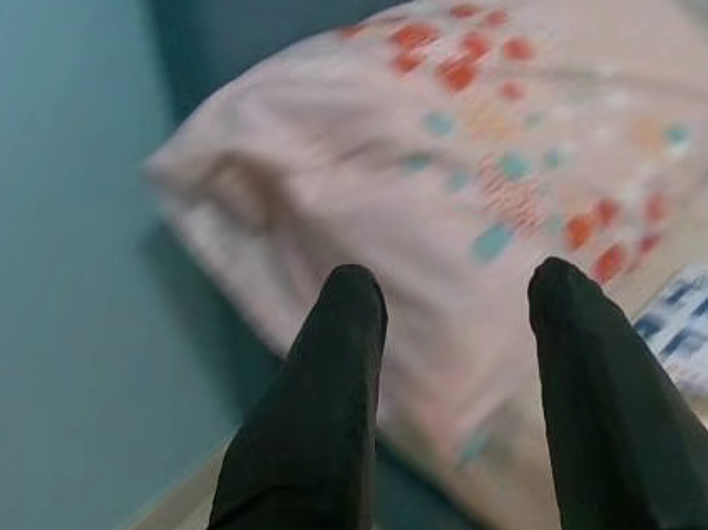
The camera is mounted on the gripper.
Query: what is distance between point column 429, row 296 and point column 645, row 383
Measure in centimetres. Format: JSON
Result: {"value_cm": 45.0}
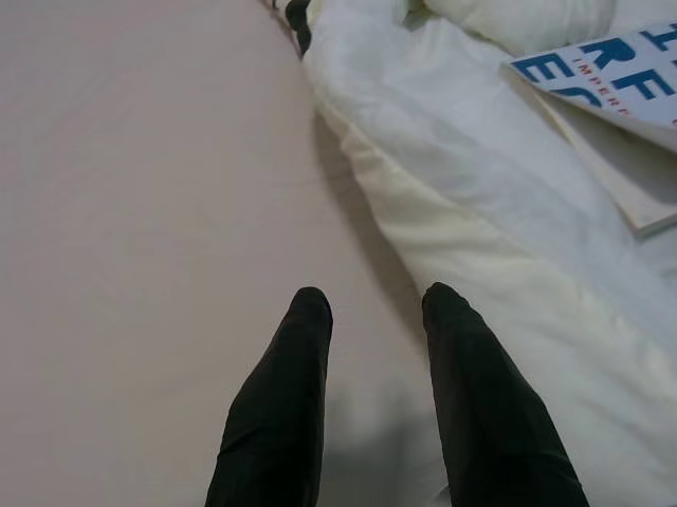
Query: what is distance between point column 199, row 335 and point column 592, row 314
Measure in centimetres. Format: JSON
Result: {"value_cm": 23.0}
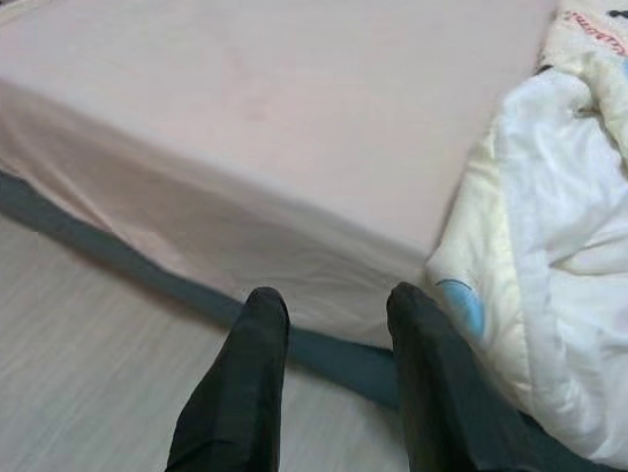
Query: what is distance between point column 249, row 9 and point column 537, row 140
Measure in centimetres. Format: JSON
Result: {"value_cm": 55.6}
